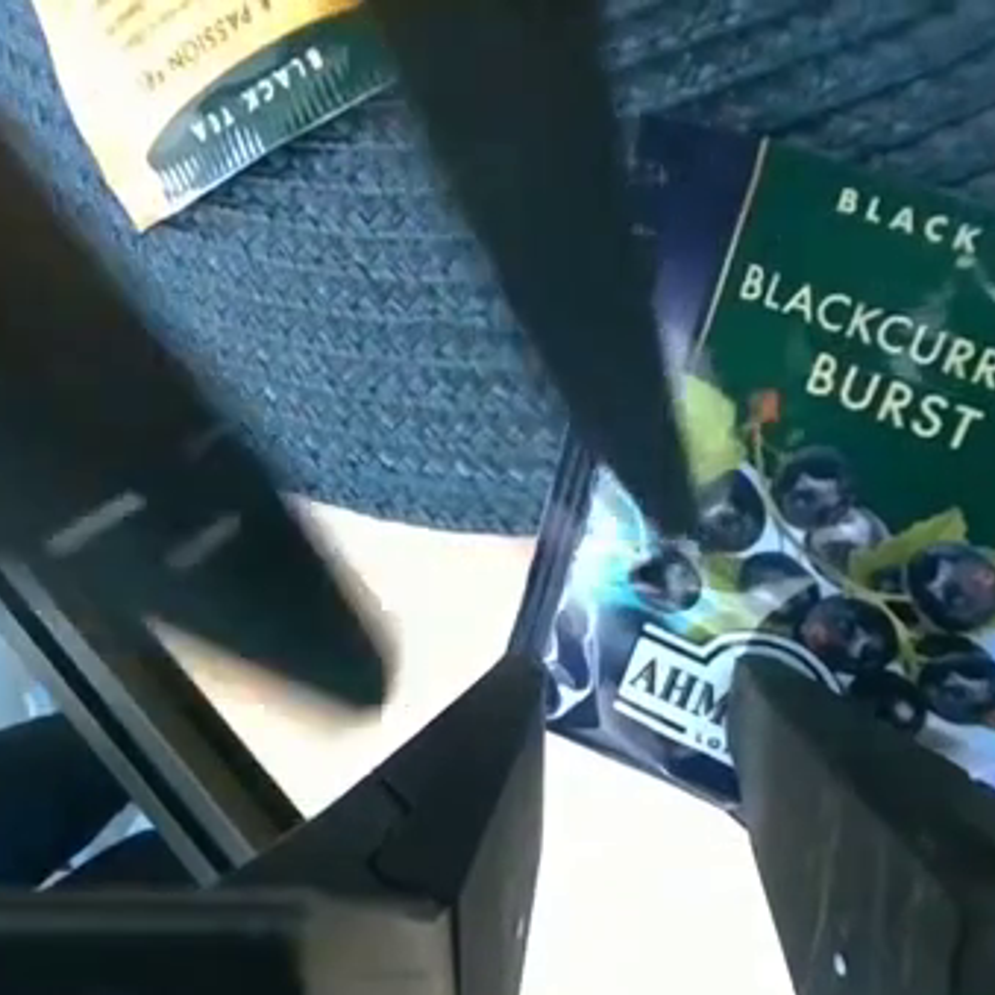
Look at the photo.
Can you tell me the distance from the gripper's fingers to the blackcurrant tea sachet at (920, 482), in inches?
1.5

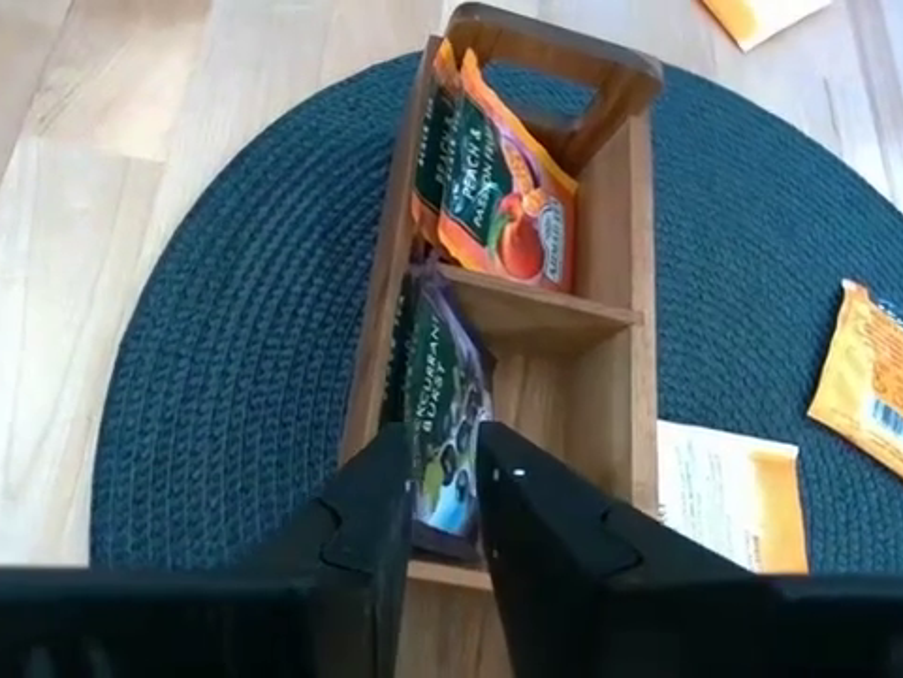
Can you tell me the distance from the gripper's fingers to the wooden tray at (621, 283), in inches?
4.3

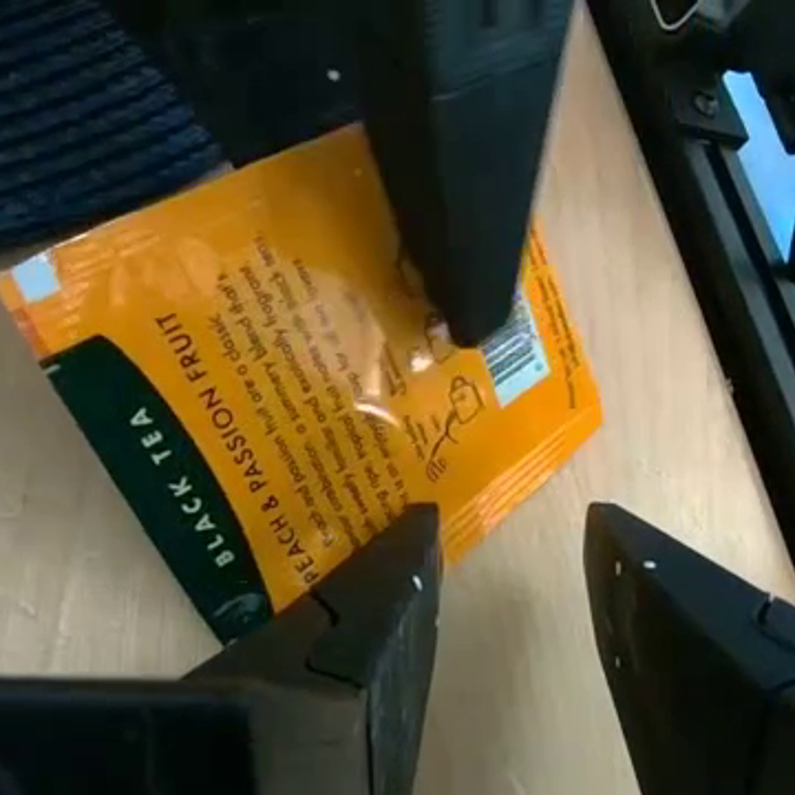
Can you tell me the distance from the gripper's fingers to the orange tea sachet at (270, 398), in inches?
1.6

